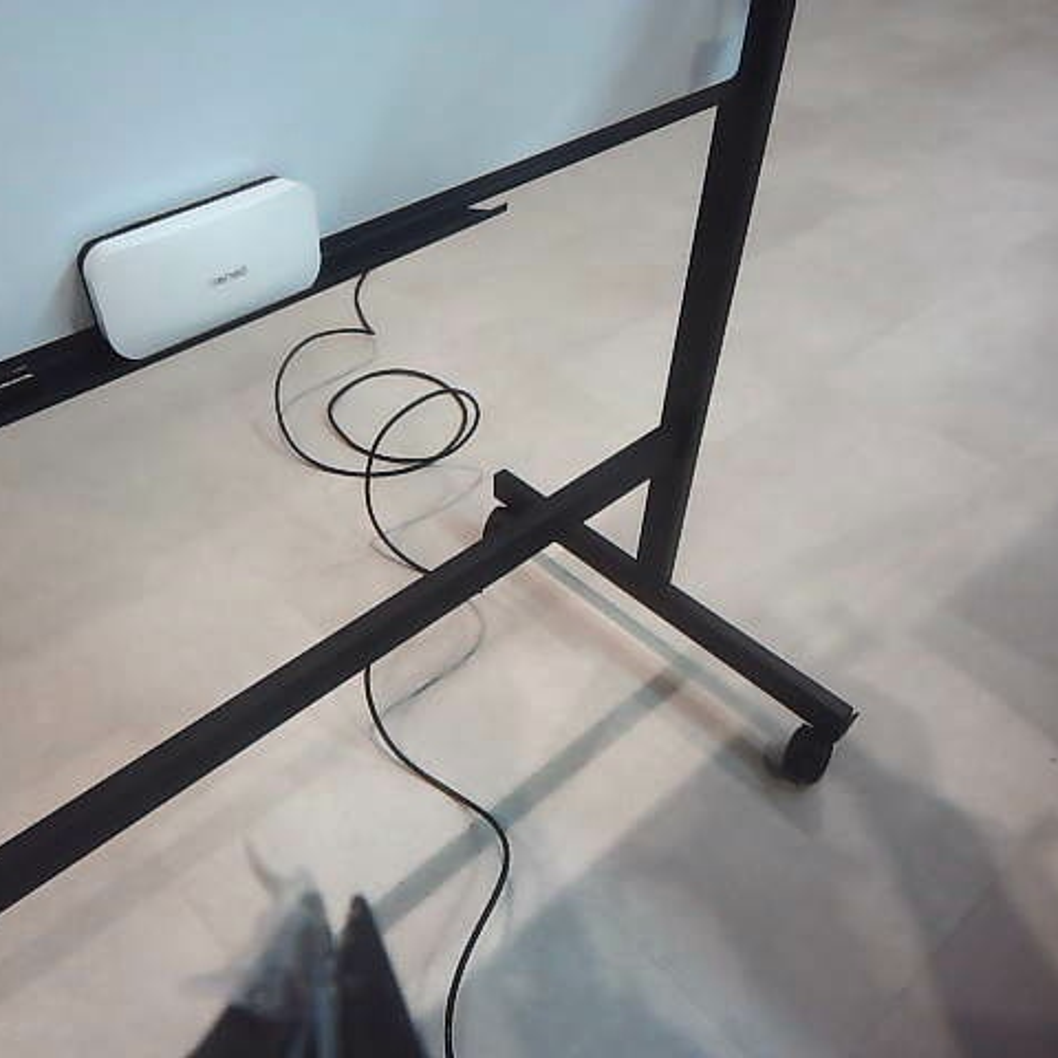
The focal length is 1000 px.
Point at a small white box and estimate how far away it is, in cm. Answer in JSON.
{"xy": [170, 276], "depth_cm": 49.9}
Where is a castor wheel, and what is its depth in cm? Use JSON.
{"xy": [807, 754], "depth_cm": 106.4}
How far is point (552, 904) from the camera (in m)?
1.003
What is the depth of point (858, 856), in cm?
102.9
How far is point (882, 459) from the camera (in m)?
1.478
